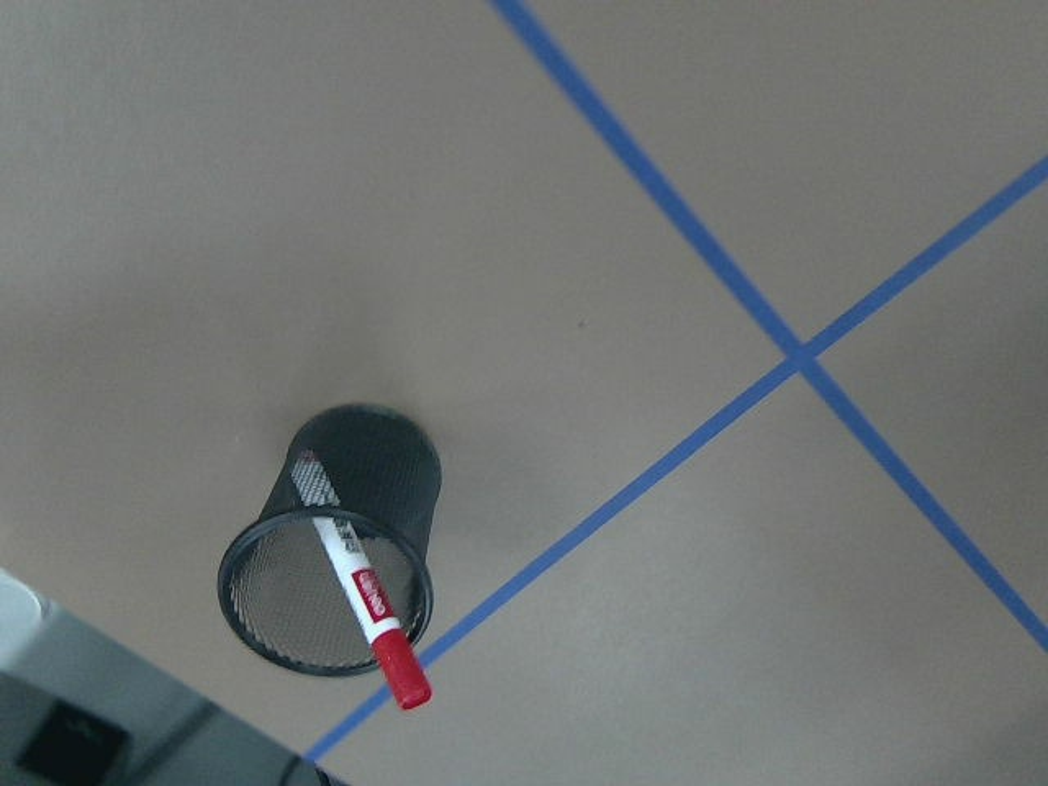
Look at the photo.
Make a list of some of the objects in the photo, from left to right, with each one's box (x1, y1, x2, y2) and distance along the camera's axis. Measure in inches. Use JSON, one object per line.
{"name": "black mesh pen holder", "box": [218, 404, 440, 676], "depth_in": 14.0}
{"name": "red and white marker", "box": [291, 452, 432, 711], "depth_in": 13.0}

